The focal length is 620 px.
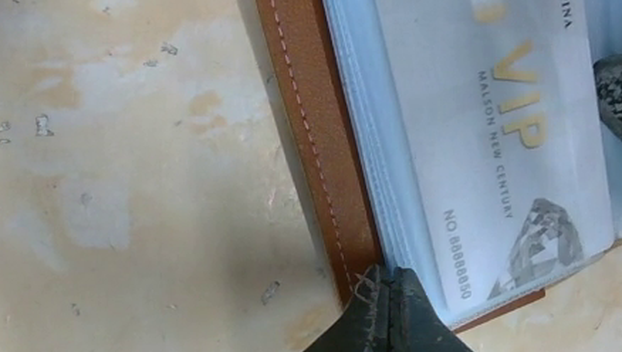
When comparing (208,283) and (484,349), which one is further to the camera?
(484,349)

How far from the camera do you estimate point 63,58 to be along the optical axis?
12.6 cm

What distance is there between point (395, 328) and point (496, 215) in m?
0.061

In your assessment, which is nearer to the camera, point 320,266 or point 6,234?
point 6,234

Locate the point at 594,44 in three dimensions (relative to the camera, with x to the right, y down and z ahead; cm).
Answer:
(7.4, -3.5, 15.4)

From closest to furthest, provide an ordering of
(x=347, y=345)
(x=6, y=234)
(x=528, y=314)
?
1. (x=347, y=345)
2. (x=6, y=234)
3. (x=528, y=314)

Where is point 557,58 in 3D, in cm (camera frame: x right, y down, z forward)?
(6.1, -2.9, 14.7)

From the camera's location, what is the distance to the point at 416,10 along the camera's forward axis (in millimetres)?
138

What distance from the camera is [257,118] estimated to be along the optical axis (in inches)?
5.50

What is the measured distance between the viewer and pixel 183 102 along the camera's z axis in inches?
5.29

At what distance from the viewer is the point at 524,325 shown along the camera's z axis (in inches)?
6.79

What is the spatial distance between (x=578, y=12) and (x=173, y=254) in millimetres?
112

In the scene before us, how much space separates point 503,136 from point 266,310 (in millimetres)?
71

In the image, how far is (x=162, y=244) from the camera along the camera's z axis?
13.6cm

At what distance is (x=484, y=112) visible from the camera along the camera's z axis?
0.477ft

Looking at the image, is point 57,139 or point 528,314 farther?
point 528,314

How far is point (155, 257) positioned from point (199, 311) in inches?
0.62

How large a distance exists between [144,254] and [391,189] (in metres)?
0.056

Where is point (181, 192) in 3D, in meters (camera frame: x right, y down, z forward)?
(-0.027, 0.004, 0.136)

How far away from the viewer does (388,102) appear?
0.140m

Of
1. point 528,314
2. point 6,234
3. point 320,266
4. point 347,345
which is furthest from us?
point 528,314

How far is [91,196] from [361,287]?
0.190 feet

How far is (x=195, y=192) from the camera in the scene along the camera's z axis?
0.450 ft
